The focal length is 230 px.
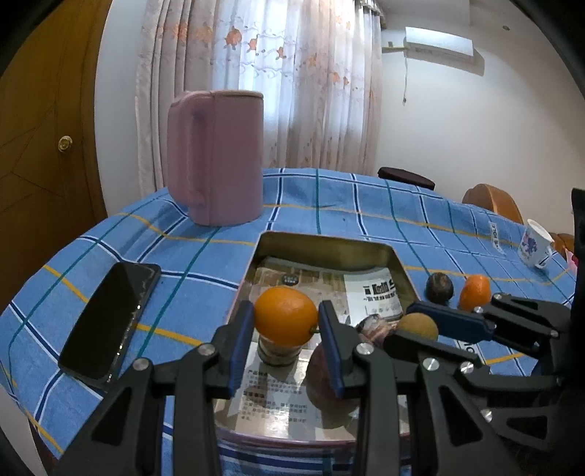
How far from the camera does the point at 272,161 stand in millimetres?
1235

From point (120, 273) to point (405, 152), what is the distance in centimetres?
272.2

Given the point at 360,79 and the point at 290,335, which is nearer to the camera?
the point at 290,335

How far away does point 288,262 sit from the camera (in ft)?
0.847

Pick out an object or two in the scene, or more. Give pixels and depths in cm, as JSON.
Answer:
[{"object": "metal tray", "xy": [329, 243], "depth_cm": 24.2}, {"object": "phone", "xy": [110, 322], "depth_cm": 15.5}]

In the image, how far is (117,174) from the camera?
25.97 inches

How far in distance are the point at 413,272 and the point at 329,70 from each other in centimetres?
162.3

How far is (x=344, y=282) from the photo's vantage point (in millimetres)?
242

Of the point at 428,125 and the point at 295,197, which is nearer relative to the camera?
the point at 295,197

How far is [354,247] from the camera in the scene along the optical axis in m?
0.240

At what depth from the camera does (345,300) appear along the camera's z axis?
0.720 ft

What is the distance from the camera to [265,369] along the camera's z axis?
0.491 feet

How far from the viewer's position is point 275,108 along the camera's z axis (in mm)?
1066

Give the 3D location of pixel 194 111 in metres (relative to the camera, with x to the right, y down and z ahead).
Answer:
(-0.118, -0.179, 0.231)

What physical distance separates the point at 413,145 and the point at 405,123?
0.275 metres

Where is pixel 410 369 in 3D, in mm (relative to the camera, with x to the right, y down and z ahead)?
(47, 45, 66)

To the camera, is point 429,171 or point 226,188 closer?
point 226,188

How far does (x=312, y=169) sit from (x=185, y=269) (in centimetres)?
34.8
